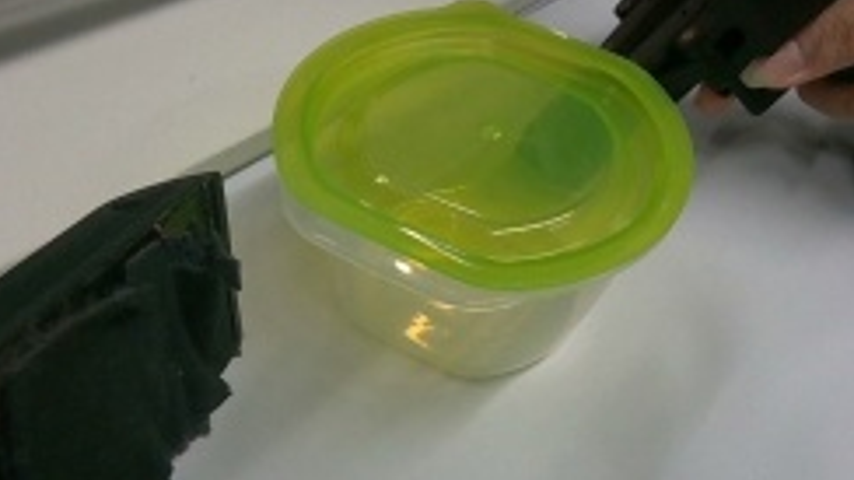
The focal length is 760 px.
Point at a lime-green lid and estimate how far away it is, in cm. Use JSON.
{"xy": [484, 169], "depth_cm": 21.0}
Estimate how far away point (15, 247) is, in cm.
20.0
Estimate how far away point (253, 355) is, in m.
0.203
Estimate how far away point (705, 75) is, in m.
0.239
